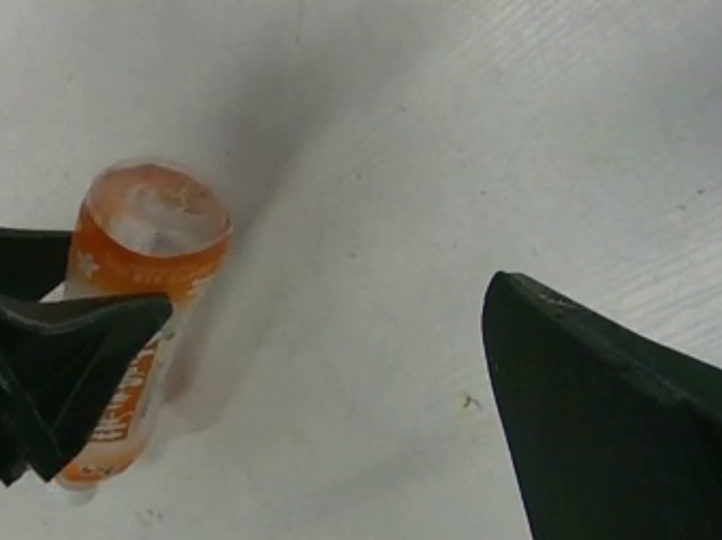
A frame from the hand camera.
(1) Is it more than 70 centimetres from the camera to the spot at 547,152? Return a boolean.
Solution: False
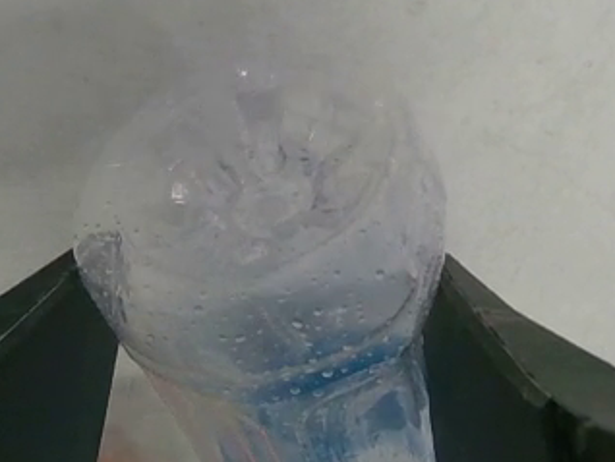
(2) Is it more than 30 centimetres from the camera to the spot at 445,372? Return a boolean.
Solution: False
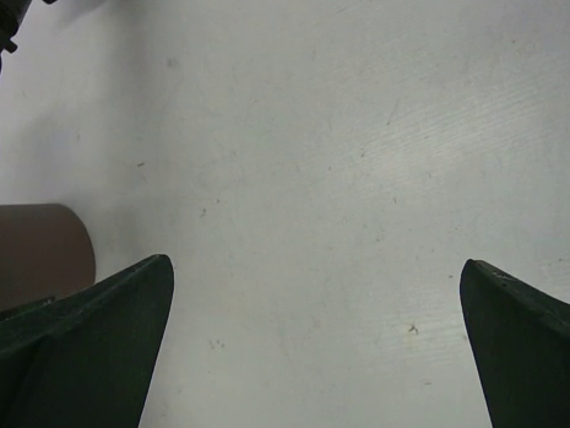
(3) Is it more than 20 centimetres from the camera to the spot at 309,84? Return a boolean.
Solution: True
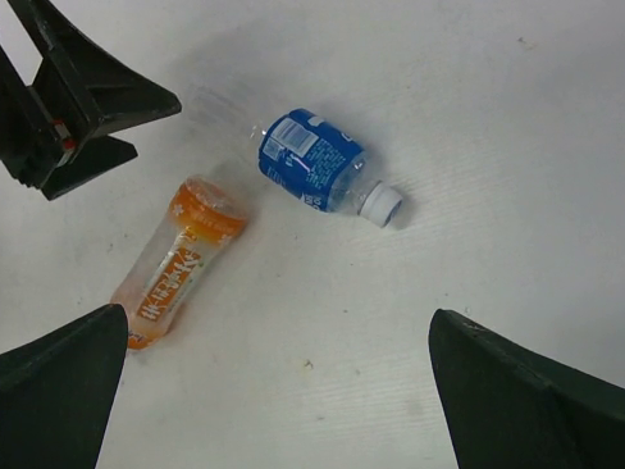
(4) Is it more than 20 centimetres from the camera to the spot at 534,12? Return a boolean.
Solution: True
